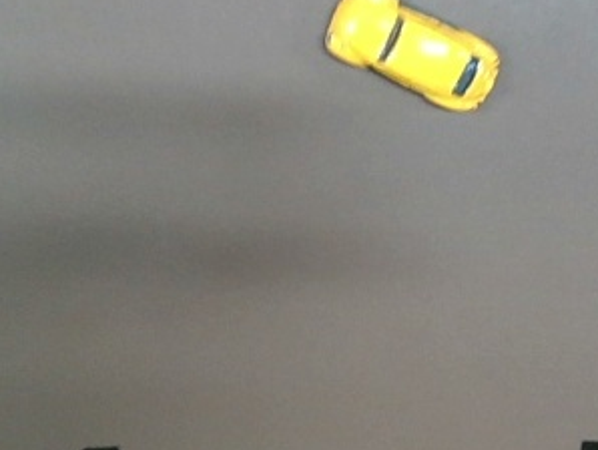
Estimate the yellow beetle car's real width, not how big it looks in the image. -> I'd say 0.042 metres.
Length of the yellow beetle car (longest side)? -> around 0.104 metres
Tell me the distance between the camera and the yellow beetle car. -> Maybe 0.450 metres.
